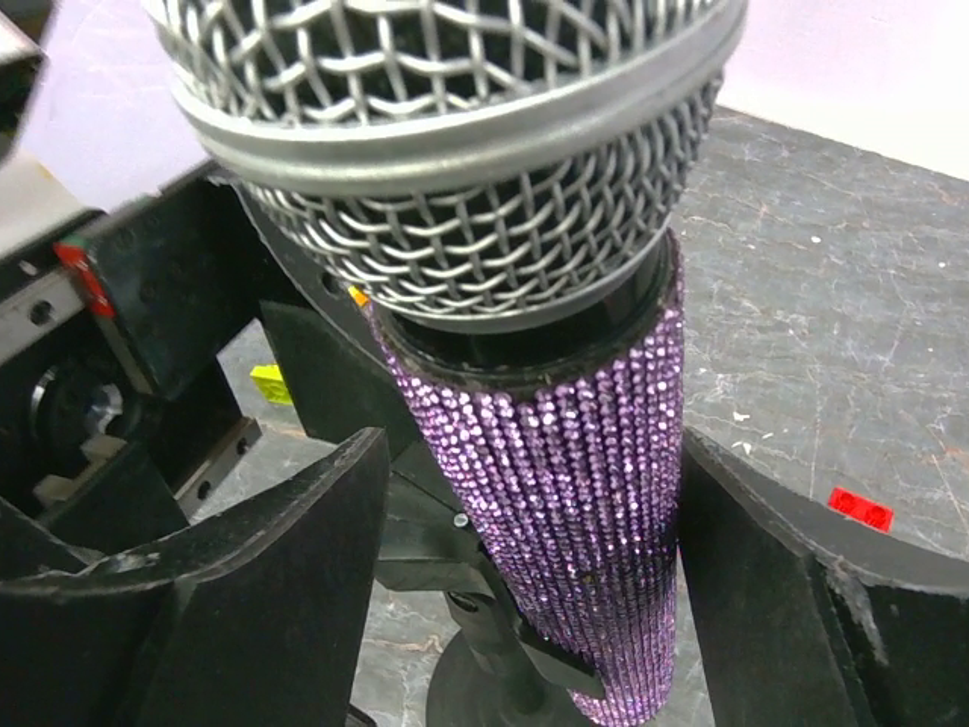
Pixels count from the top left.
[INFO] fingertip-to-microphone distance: 4.2 in
